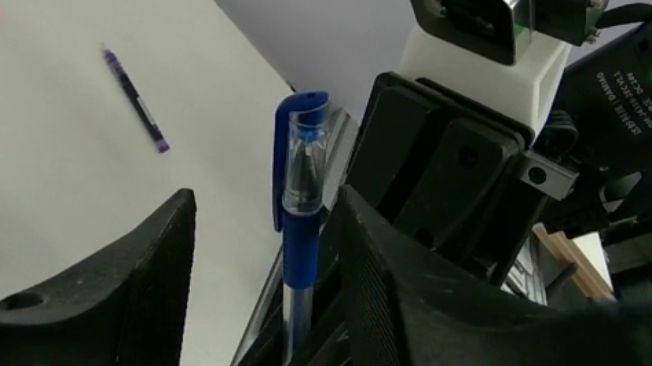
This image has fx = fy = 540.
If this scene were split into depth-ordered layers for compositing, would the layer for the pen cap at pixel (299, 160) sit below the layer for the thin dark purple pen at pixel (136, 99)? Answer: no
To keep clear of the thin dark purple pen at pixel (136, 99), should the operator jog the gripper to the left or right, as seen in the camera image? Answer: right
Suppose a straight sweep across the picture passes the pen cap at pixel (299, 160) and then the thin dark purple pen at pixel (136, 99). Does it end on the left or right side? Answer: left
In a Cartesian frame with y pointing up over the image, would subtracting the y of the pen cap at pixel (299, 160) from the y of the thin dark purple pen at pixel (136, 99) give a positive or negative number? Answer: positive
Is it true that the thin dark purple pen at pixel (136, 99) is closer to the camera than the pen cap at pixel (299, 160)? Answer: no
